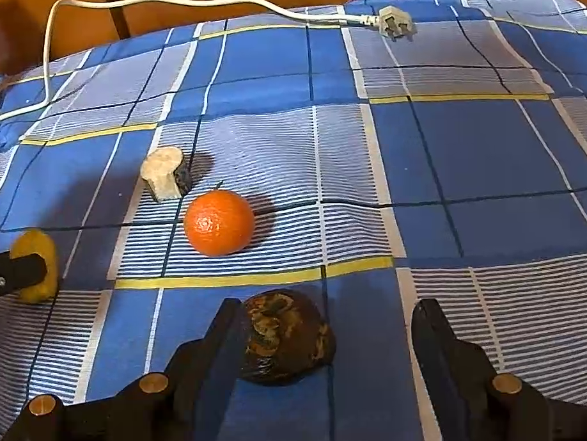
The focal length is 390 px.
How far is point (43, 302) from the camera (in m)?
0.195
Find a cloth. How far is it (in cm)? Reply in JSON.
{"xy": [524, 166], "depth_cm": 24.8}
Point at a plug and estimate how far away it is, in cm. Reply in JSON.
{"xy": [396, 22], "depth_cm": 37.0}
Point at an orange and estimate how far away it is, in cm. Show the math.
Pixel: (218, 218)
Endpoints: (209, 192), (229, 253)
Span in pixels = sqrt((229 - 209)**2 + (253 - 192)**2) = 64 px
True span ~ 3.4 cm
Distance from the camera = focal length * true span / span in pixels = 390 * 3.4 / 64 = 20.7 cm
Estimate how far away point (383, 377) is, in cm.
15.9
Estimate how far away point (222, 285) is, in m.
0.203
